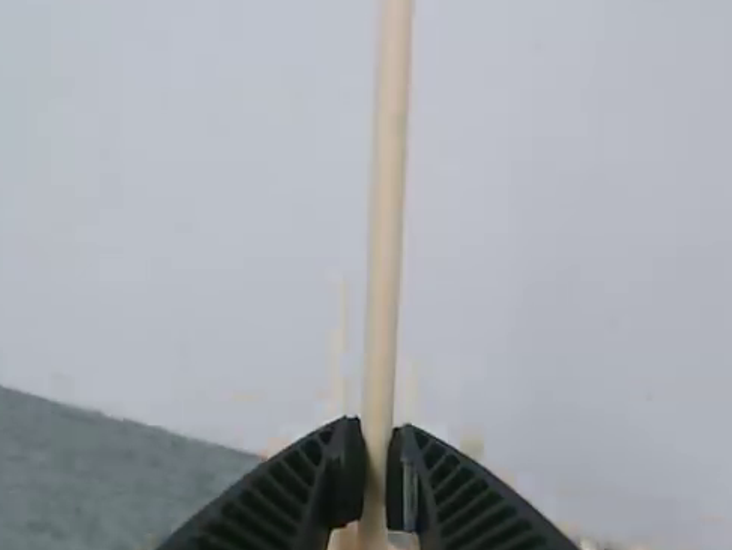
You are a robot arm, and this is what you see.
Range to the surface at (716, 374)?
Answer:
The depth is 36.0 cm.
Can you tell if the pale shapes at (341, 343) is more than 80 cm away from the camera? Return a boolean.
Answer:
False
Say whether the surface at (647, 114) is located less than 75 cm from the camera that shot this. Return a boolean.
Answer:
True
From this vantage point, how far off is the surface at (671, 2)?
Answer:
About 30.3 cm from the camera.
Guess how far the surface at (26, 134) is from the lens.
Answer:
Close to 39.5 cm.
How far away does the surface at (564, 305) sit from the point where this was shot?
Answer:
Estimated at 36.4 cm.
